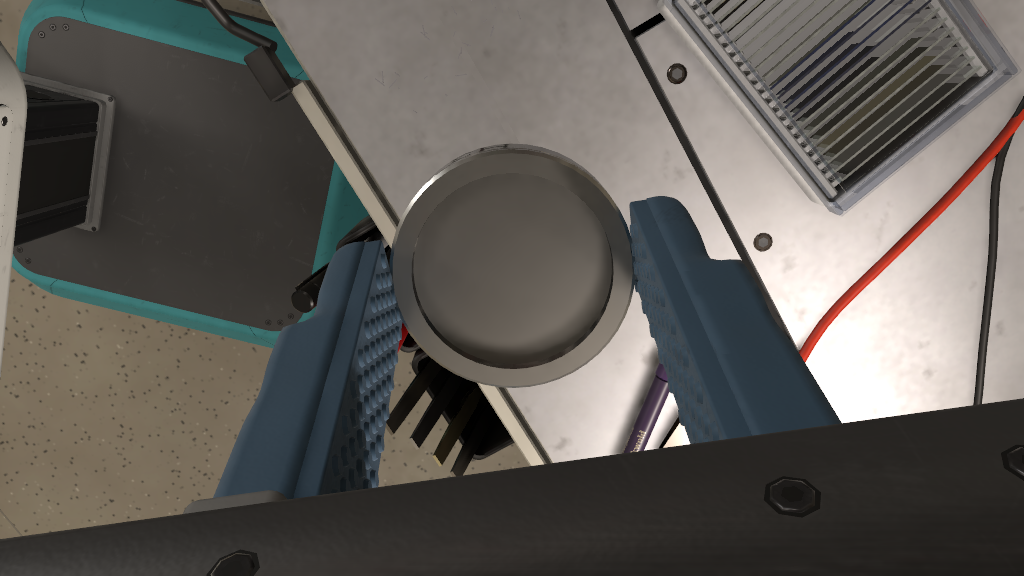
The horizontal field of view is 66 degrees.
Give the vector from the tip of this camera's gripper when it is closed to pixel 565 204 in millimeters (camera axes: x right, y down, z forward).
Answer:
(11, -12, -5)

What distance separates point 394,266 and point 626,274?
1.85 inches

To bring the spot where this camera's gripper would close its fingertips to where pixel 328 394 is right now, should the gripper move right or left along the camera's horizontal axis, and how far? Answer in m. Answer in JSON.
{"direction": "left", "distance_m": 0.027}

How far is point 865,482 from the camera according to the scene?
0.069 m

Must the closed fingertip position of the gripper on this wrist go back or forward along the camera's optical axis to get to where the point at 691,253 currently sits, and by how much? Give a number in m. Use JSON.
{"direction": "back", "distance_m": 0.029}

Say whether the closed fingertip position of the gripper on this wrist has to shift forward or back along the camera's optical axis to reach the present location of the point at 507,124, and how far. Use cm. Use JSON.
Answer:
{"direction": "forward", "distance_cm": 21.8}

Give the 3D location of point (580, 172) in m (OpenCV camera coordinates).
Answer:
(0.013, -0.023, 0.155)

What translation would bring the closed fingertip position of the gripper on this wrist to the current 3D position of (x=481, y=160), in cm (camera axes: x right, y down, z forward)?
(-0.6, -2.0, -1.0)

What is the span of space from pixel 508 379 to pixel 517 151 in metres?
0.047

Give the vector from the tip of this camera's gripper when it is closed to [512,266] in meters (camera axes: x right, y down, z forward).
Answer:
(0.000, 0.001, -0.001)

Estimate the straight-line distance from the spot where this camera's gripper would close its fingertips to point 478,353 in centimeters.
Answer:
2.1

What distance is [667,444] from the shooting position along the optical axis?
1.378 feet

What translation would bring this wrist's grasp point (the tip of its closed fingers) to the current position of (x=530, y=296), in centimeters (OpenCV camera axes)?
(0.4, 0.7, 0.1)

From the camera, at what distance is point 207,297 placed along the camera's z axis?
3.541ft

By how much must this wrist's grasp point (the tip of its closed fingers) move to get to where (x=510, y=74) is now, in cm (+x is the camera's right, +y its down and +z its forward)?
(-0.1, -9.6, 21.2)

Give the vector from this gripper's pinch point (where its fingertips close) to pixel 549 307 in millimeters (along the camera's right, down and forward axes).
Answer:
(8, 9, 1)

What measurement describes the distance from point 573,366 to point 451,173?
47 mm

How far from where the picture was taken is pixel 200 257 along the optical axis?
106.5cm

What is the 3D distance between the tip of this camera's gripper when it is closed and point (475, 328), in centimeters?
1.6

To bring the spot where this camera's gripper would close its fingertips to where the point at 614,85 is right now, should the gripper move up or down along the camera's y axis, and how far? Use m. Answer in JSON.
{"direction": "up", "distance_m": 0.091}
